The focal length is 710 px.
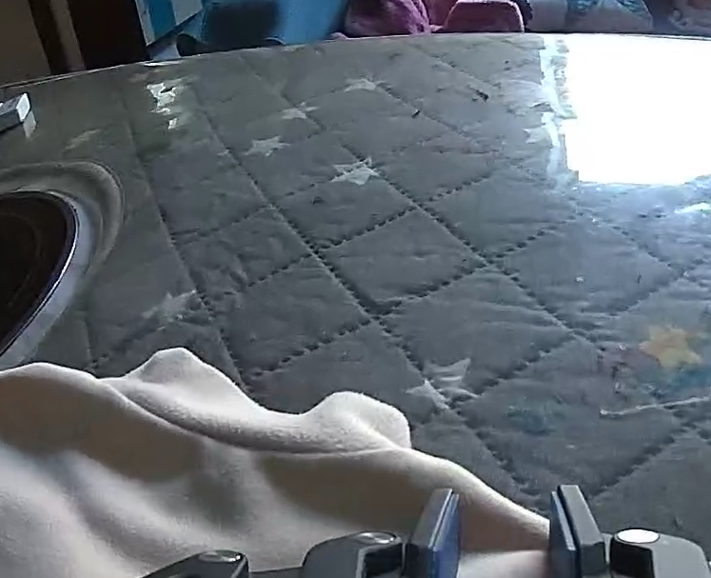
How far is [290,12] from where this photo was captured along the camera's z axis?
4.228 ft

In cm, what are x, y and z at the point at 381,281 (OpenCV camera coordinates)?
(1.0, -0.3, 28.2)

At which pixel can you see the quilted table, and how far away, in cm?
[599, 297], 25.0 cm

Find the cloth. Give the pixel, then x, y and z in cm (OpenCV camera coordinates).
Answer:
(75,488), at (-8.7, 5.7, 19.6)

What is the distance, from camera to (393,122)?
1.320 ft

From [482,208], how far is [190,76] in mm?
341

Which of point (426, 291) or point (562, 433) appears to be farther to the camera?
point (426, 291)

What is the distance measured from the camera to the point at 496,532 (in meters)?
0.146

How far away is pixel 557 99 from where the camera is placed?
393 millimetres

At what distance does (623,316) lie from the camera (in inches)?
9.39

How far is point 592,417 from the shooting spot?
0.206 metres

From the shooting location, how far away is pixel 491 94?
41.0cm

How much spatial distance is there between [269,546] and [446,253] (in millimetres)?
155

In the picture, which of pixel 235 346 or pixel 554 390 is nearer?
pixel 554 390

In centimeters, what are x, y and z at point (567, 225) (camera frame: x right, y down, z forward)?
(8.9, -2.8, 28.9)

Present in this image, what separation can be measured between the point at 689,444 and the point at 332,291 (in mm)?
150

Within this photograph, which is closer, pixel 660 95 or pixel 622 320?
pixel 622 320

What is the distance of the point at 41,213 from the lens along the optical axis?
0.417 meters
